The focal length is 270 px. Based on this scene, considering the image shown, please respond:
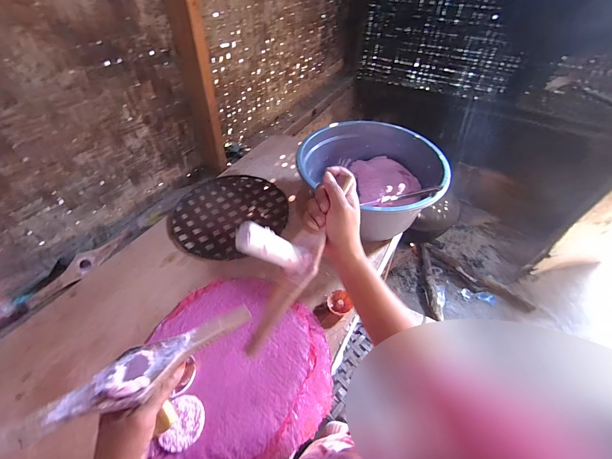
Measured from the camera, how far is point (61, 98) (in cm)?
65.0

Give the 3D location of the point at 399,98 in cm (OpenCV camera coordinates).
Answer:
(67.4, -93.9, 192.9)

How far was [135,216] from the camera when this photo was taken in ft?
3.117

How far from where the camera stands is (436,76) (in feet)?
5.739

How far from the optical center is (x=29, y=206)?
69.2 cm

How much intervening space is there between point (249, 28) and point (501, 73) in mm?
1457

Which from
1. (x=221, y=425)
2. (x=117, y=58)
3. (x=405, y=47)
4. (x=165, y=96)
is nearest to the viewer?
(x=221, y=425)

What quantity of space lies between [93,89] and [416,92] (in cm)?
183.4

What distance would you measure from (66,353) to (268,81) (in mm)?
1235

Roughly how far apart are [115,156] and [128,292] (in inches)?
17.09

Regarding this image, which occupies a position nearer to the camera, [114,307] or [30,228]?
[114,307]

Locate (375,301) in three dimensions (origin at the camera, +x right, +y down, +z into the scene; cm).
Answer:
(10.1, 10.4, 39.0)

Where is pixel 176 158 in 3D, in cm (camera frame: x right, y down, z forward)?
(-48.5, -26.6, 100.1)

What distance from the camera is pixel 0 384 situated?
53.4cm

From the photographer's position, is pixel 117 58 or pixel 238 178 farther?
pixel 238 178

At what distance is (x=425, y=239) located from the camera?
6.096ft

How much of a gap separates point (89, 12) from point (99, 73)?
12.6 centimetres

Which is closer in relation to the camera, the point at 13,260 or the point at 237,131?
the point at 13,260

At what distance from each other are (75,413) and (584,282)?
2.725m

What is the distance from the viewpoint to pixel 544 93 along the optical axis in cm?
152.2

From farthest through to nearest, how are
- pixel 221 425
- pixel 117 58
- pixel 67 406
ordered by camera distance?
pixel 117 58 > pixel 221 425 > pixel 67 406

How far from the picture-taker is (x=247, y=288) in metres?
0.669

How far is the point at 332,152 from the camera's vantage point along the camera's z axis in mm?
917
